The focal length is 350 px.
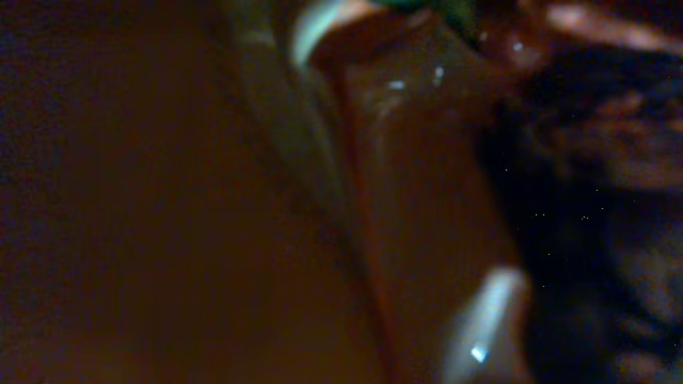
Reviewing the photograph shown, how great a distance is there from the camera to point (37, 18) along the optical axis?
0.441 ft
